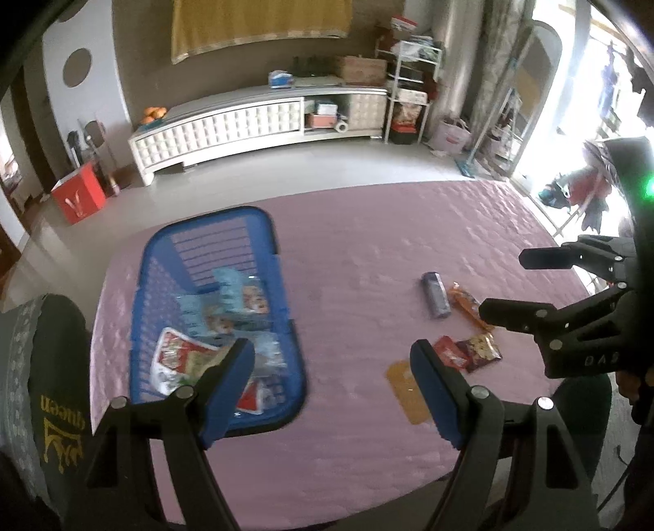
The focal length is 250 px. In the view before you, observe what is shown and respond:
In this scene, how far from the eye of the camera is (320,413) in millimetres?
287

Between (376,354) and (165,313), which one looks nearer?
(165,313)

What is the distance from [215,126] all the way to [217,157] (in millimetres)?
224

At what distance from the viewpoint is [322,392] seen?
30.3cm

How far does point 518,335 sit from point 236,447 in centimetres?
48.9

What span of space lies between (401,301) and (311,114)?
1.508 metres

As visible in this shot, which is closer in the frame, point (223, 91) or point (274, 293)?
point (274, 293)

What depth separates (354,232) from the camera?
0.472m

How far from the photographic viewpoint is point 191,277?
14.09 inches

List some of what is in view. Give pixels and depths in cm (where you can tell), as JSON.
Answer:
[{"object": "blue packet", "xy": [436, 295], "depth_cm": 38.0}, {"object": "white cabinet", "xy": [254, 123], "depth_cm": 129.5}, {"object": "red box", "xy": [80, 198]}, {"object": "red packet", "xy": [450, 355], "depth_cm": 33.3}, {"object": "yellow packet", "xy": [407, 392], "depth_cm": 30.4}, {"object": "blue plastic basket", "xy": [282, 294], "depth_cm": 24.5}]

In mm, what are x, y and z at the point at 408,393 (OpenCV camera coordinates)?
(105, 163, 302)

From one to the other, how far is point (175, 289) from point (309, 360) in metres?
0.223

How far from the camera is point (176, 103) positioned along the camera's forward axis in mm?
1222

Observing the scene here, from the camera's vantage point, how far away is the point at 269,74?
4.114ft

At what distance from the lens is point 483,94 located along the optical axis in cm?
129.0

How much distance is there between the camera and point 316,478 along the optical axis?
0.766 feet

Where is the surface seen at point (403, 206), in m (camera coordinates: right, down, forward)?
(0.160, -0.152, 0.530)

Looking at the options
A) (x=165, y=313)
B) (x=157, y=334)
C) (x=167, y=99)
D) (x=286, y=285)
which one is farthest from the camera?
(x=167, y=99)
